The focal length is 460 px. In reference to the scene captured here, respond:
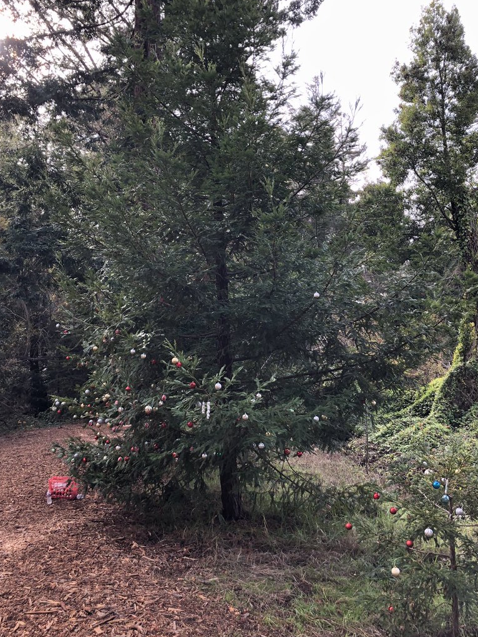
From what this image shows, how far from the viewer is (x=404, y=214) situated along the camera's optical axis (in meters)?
11.4

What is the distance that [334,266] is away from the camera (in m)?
4.00

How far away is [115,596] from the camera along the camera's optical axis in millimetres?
3471

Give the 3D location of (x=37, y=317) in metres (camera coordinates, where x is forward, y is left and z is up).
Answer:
(12.51, 5.58, 0.03)

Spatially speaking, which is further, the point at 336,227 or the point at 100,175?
the point at 336,227

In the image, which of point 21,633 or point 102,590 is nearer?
point 21,633

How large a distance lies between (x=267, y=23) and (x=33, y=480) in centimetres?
709

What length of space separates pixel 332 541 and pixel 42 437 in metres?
8.38

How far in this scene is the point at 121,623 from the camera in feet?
10.2

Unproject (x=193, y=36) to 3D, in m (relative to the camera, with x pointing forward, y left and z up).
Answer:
(4.83, 0.49, 3.00)

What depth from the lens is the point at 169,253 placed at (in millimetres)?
4261

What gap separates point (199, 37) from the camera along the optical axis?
4.84 m

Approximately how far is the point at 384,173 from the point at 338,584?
10.5 m

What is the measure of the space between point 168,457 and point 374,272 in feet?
9.77

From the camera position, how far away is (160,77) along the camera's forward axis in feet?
15.3

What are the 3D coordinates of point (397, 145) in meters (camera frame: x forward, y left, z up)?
(11.58, -3.99, 4.35)

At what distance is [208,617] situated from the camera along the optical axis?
3.32 metres

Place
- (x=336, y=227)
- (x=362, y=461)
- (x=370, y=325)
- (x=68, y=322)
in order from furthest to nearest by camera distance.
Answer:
(x=362, y=461) > (x=336, y=227) > (x=68, y=322) > (x=370, y=325)

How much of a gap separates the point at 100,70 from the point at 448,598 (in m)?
10.3

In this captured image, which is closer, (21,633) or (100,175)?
(21,633)

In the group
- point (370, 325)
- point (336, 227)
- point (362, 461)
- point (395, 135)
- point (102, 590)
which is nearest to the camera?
point (102, 590)

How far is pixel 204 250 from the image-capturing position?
471 cm

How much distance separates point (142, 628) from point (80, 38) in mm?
10545
